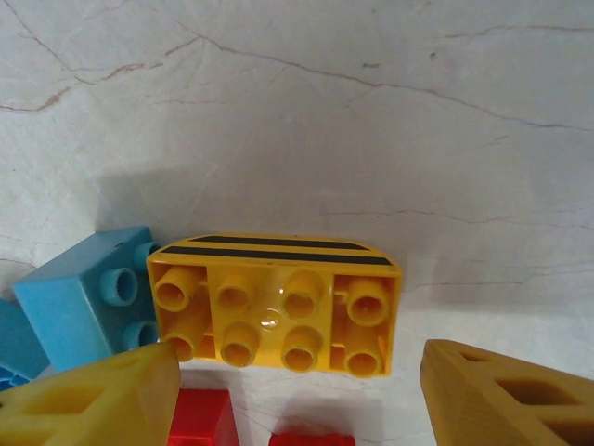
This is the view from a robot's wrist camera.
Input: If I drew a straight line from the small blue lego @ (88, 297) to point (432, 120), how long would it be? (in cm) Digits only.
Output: 9.2
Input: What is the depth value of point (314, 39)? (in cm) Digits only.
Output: 8.6
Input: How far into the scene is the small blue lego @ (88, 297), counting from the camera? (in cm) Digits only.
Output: 8.4
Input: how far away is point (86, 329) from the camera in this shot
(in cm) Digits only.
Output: 8.6
